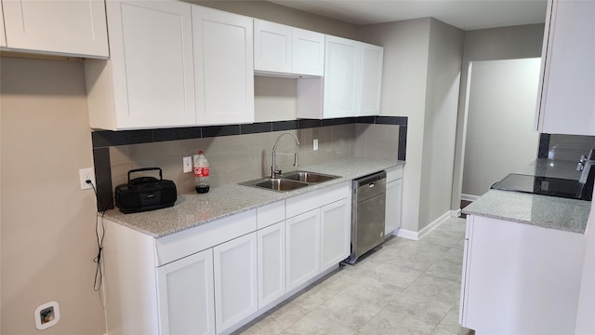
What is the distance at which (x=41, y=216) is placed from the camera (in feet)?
6.88

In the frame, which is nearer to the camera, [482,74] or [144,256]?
[144,256]

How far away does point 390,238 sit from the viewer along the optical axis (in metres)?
4.42

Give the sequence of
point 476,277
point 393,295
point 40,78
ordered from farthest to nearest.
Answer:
point 393,295 > point 476,277 > point 40,78

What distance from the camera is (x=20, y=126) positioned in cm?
198

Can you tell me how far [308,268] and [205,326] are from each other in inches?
40.4

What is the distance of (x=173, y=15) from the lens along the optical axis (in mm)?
2199

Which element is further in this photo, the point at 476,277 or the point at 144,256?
the point at 476,277

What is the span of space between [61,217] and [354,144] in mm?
3284

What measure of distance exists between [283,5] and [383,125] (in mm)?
1815

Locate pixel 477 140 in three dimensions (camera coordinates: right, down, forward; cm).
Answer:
(274, -42, 582)

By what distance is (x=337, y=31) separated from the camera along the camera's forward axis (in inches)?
161

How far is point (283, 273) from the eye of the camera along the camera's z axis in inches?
112

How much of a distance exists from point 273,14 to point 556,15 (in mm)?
2135

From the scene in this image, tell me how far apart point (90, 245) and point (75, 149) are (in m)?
0.59

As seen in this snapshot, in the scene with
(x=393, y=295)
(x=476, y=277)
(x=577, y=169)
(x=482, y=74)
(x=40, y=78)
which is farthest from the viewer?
(x=482, y=74)

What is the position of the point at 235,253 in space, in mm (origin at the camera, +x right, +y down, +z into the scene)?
(-394, 548, 2434)

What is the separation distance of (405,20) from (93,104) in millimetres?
3261

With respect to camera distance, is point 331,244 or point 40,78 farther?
point 331,244

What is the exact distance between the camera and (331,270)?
3.52 m

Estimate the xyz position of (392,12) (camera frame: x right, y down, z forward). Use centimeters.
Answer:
(94, -153, 377)

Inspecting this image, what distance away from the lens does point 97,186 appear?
90.1 inches

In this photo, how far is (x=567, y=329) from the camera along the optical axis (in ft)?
7.10
